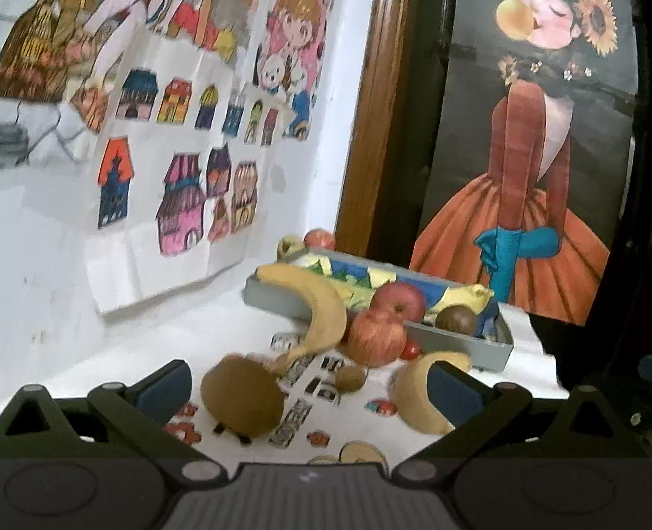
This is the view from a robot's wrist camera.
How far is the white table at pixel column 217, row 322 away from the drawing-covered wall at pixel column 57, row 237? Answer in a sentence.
That's roughly 21.9 centimetres.
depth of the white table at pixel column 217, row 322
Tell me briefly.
Roughly 41.5 centimetres.
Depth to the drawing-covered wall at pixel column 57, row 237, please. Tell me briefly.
23.4 centimetres from the camera.
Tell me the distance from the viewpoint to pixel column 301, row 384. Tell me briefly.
Roughly 33.1 centimetres.
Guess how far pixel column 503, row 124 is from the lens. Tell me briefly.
Around 85.5 centimetres.
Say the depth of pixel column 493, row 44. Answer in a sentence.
It's about 80.4 centimetres away.
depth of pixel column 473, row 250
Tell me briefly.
95.4 centimetres, roughly.
